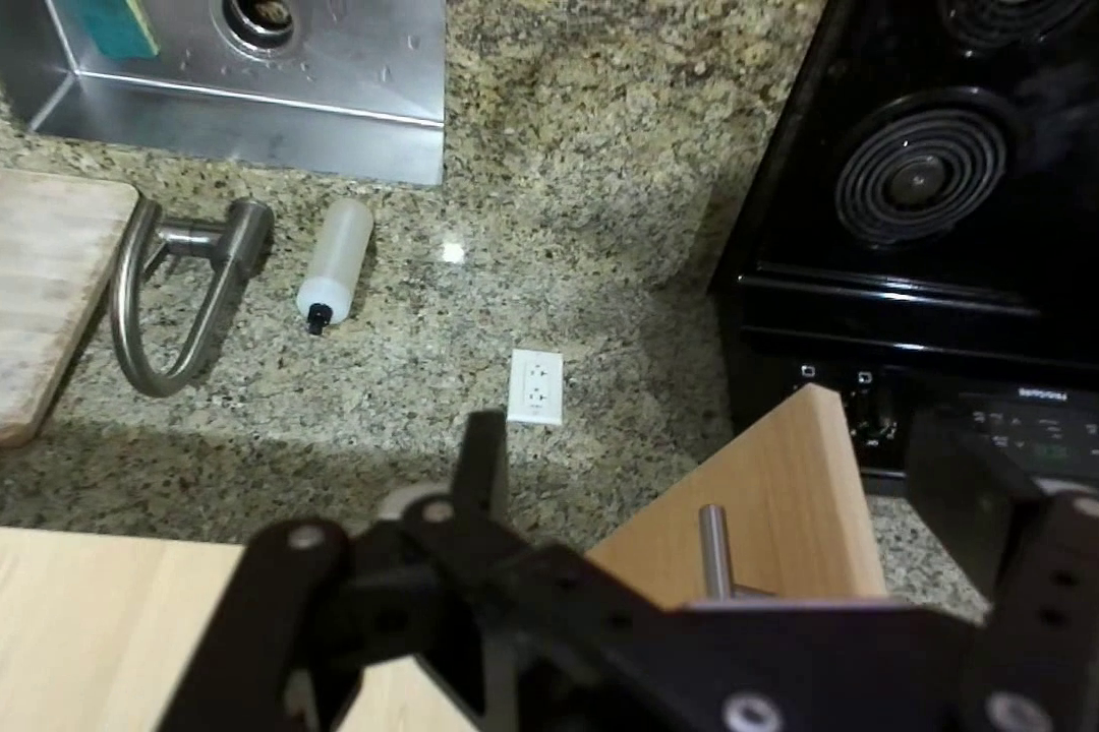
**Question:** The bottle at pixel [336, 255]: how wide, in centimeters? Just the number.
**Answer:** 6.1

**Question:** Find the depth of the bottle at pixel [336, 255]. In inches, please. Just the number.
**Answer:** 38.0

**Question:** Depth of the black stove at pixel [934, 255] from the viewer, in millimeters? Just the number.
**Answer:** 961

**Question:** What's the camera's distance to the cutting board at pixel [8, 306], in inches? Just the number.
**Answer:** 35.3

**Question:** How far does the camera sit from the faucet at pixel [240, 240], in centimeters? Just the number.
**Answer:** 100.6

